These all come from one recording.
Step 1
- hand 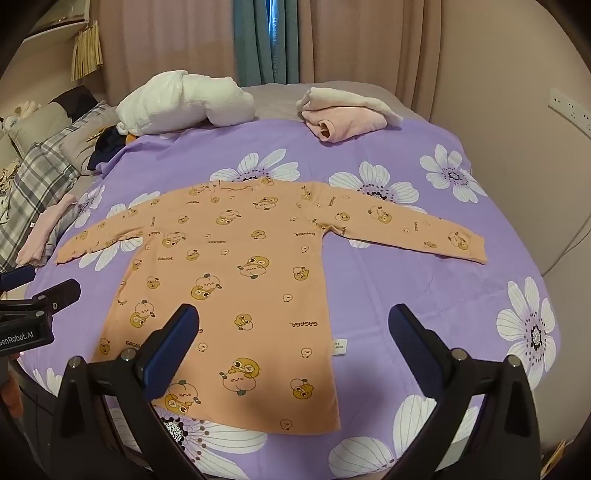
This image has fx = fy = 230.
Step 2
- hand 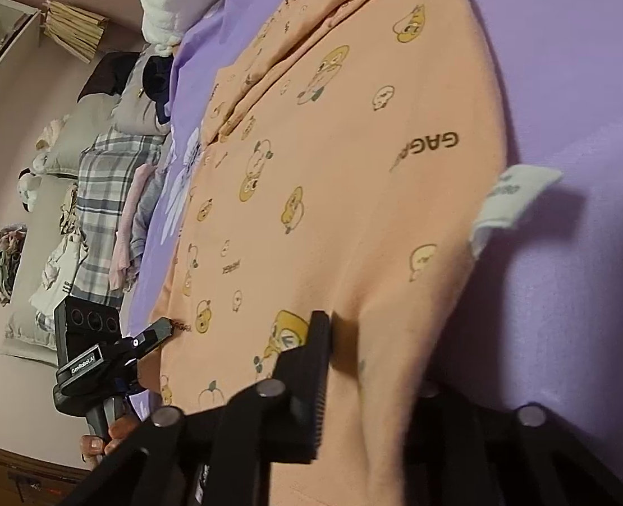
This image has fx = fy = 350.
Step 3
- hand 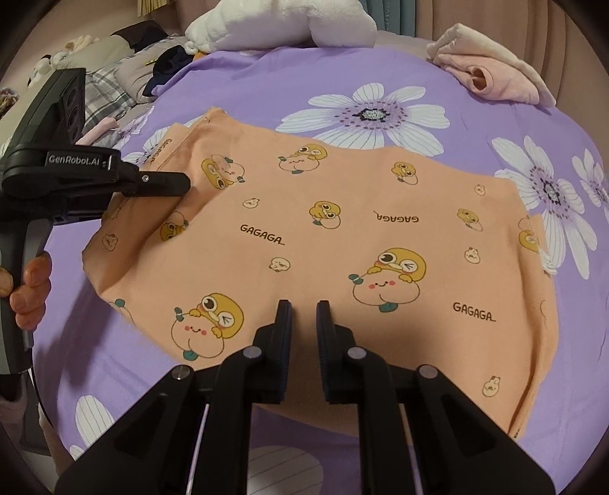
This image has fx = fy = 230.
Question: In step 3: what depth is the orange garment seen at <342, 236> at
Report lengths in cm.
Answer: About 15.7 cm

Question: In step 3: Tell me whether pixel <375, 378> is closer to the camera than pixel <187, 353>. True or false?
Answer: True

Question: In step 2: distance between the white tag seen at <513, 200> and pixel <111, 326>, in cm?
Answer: About 40.4 cm

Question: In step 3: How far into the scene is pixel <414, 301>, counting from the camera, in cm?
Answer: About 11.9 cm

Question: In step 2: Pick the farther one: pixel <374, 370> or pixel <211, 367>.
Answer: Pixel <211, 367>

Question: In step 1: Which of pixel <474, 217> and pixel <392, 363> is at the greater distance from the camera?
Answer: Pixel <474, 217>

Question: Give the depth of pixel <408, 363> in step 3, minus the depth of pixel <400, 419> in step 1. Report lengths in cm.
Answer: -4.1 cm

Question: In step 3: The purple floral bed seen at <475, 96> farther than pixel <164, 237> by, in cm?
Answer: About 11.3 cm

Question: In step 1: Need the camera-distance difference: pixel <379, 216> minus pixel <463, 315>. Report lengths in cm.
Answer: About 7.9 cm

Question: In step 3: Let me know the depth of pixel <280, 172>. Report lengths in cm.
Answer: About 20.4 cm

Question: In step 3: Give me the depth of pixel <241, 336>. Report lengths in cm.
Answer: About 12.1 cm

